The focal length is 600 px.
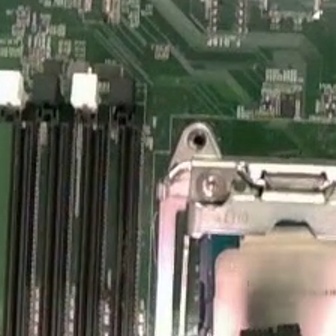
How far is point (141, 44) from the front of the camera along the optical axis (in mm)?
174

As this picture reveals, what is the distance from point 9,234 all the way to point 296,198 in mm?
83

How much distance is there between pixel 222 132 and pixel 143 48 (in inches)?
1.33

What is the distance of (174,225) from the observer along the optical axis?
0.173 m

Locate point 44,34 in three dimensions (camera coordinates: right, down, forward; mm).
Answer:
(-36, -40, 178)

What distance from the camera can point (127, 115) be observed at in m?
0.163

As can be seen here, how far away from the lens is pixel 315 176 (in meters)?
0.165

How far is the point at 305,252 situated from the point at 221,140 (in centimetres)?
4.0

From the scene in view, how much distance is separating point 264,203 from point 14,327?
3.17 inches

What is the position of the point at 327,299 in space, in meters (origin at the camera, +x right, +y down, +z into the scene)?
(0.044, 0.036, 0.164)

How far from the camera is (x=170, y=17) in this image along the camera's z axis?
0.568 ft

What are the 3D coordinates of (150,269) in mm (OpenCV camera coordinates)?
(-4, 29, 175)

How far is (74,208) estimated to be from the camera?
0.177 m

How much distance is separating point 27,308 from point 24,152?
45 millimetres

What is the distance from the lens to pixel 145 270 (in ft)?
0.577

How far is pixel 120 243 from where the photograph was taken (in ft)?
0.578

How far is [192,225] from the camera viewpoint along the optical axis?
0.556 feet

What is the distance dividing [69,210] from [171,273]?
34mm
